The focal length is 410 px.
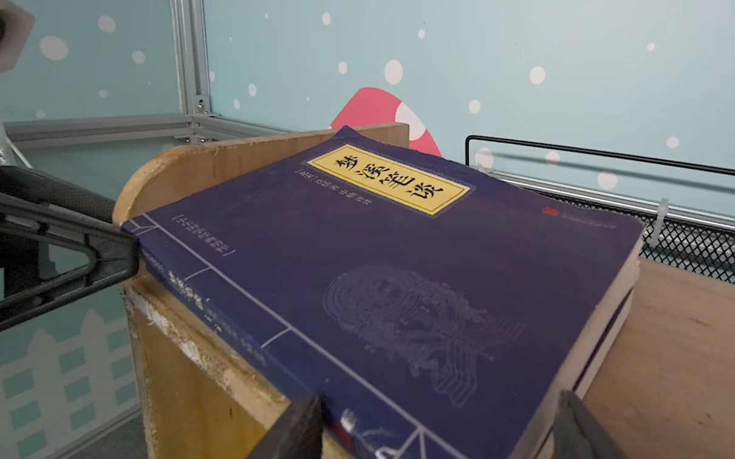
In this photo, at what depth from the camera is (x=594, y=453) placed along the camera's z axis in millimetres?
70

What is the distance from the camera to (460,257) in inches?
5.67

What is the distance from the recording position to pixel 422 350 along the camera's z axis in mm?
112

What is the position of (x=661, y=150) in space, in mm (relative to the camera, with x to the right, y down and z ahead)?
(265, -66, 324)

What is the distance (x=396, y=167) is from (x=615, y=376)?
0.438ft

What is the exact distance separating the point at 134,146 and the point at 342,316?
0.685 metres

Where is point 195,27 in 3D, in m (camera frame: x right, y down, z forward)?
(-0.272, -0.310, 0.694)

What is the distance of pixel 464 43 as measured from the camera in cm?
42.3

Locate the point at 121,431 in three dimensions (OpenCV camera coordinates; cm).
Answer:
(-35.6, 27.9, 71.1)

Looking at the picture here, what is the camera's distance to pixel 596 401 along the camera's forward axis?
13.0cm

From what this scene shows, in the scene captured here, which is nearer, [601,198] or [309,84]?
[601,198]

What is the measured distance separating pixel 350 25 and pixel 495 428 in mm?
516

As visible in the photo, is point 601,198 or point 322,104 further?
point 322,104

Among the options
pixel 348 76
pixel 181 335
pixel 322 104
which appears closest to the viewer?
pixel 181 335

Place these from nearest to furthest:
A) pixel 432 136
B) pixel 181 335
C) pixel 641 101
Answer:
pixel 181 335 → pixel 641 101 → pixel 432 136

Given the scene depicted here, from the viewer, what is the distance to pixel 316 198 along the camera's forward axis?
19.5cm

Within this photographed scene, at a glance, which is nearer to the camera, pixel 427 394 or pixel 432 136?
pixel 427 394

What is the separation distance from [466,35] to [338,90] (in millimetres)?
201

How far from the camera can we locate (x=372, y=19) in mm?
494

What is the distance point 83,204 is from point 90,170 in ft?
1.672

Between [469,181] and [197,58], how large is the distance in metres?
0.656

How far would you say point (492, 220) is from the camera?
0.162 meters

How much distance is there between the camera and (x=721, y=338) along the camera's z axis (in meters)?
0.155
